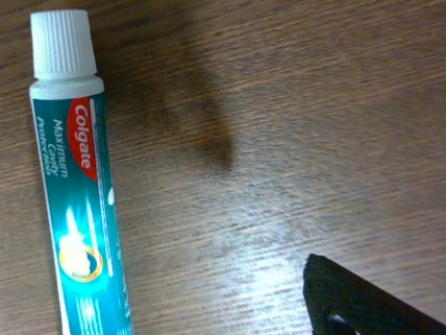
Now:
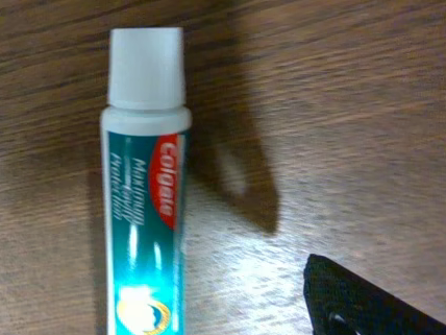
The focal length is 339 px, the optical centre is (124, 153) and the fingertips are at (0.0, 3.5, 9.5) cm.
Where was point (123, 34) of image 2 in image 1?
[39, 18]
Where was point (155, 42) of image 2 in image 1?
[65, 22]
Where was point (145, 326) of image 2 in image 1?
[81, 270]
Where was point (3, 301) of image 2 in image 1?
out of view
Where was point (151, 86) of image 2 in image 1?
[65, 58]
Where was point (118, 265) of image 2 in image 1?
[53, 217]
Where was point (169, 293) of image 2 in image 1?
[99, 239]
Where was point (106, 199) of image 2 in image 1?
[40, 159]
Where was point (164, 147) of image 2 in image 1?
[77, 109]
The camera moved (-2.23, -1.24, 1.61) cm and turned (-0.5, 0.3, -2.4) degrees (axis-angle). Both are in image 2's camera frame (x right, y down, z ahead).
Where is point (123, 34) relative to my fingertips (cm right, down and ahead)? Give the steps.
Match in image 1: (39, 18)
Lens distortion: small
Corrected for the turn = (39, 18) rotated by (0.5, -0.3, 2.4) degrees = (43, 11)
Disparity in x = 43 - 123 = -80 px
Pixels from centre = 43 - 124 = -81 px
Depth = (focal length * move right - pixels from centre * move ahead) / disparity = (339 * (-2.23) - (-81) * 1.61) / (-80) = (-755.97 - (-130.41)) / (-80) = -625.56 / (-80) = 7.8 cm
Right of the camera = (x - centre x) * depth / focal length = (123 - 124) * 7.8 / 339 = 0.0 cm
Down from the camera = (y - centre y) * depth / focal length = (34 - 153) * 7.8 / 339 = -2.7 cm
From the fingertips = (right, down, depth) - fingertips = (0.0, -2.7, 7.8) - (0.0, 3.5, 9.5) = (0.0, -6.2, -1.7) cm
Between the fingers? no
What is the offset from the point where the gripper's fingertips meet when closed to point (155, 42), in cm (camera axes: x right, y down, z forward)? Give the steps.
Match in image 1: (65, 22)
Lens distortion: small
Corrected for the turn = (65, 22) rotated by (0.5, -0.3, 2.4) degrees = (69, 16)
Disparity in x = 69 - 155 = -86 px
Pixels from centre = 69 - 124 = -55 px
Depth = (focal length * move right - pixels from centre * move ahead) / disparity = (339 * (-2.23) - (-55) * 1.61) / (-86) = (-755.97 - (-88.55)) / (-86) = -667.42 / (-86) = 7.8 cm
Right of the camera = (x - centre x) * depth / focal length = (155 - 124) * 7.8 / 339 = 0.7 cm
Down from the camera = (y - centre y) * depth / focal length = (42 - 153) * 7.8 / 339 = -2.6 cm
From the fingertips = (right, down, depth) - fingertips = (0.7, -2.6, 7.8) - (0.0, 3.5, 9.5) = (0.7, -6.1, -1.7) cm
Between the fingers? no
